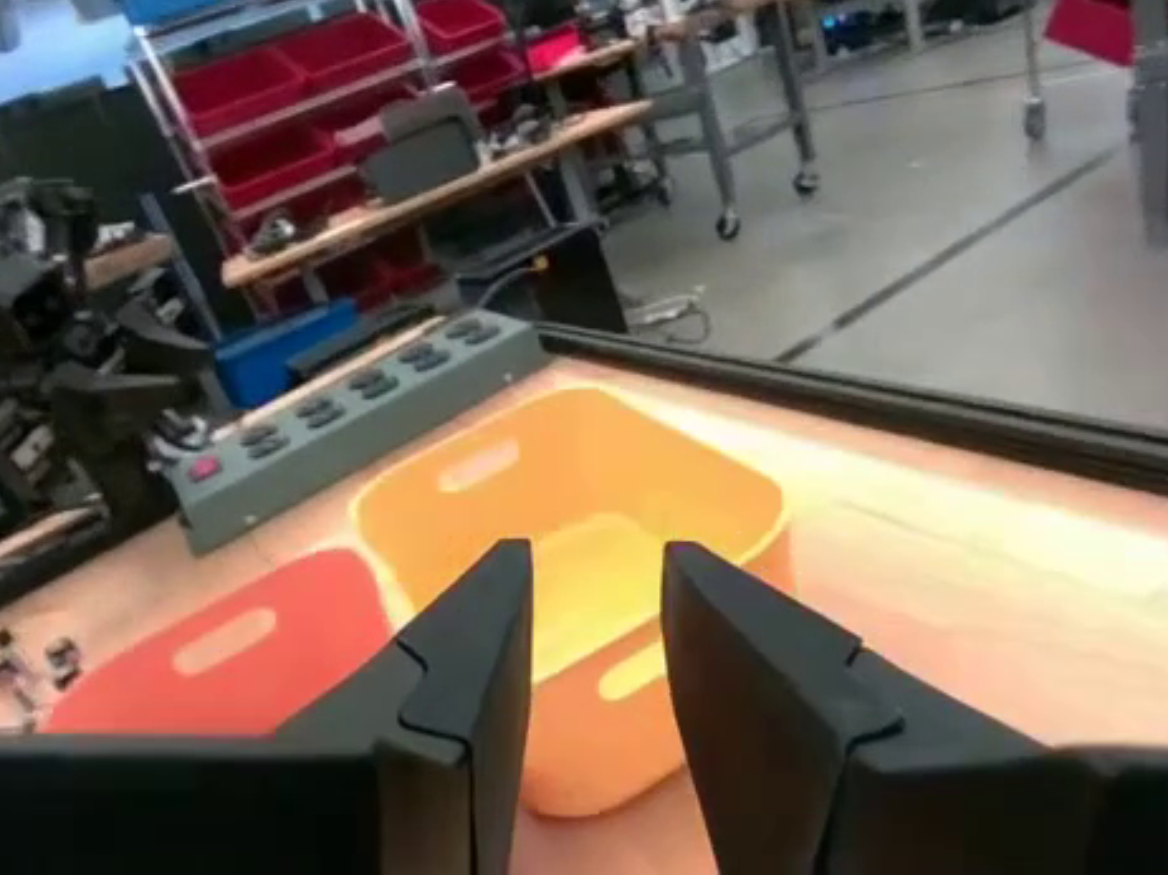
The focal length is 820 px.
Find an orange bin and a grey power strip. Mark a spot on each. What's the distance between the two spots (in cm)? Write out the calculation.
Orange bin: pixel (572, 474), depth ≈ 44.4 cm
Grey power strip: pixel (357, 418), depth ≈ 64.0 cm
Offset across the image ≈ 15.9 cm
Depth offset = 64.0 - 44.4 = 19.6 cm
Straight-line distance = √(offset across the image² + depth offset²) = √(15.9² + 19.6²) = 25.2 cm
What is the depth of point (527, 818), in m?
0.29
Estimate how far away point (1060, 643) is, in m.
0.29
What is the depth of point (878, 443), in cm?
43.5
